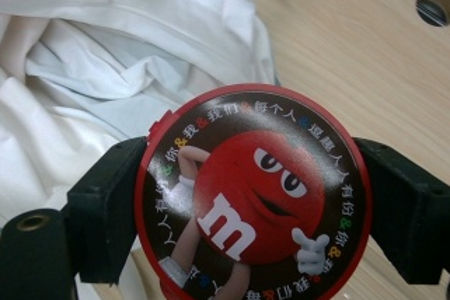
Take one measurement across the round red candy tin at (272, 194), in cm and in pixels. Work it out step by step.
Physical span ~ 6.1 cm
Edge pixels: (136, 194), (370, 194)
Apparent span = 370 - 136 = 234 px
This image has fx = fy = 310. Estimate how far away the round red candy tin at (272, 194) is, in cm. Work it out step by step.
Distance = focal length * physical span / apparent span = 310 * 6.1 / 234 = 8.1 cm
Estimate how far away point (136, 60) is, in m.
0.327
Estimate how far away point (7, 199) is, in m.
0.254
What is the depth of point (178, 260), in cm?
7.6
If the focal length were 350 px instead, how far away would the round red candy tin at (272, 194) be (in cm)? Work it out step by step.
Distance = focal length * physical span / apparent span = 350 * 6.1 / 234 = 9.1 cm
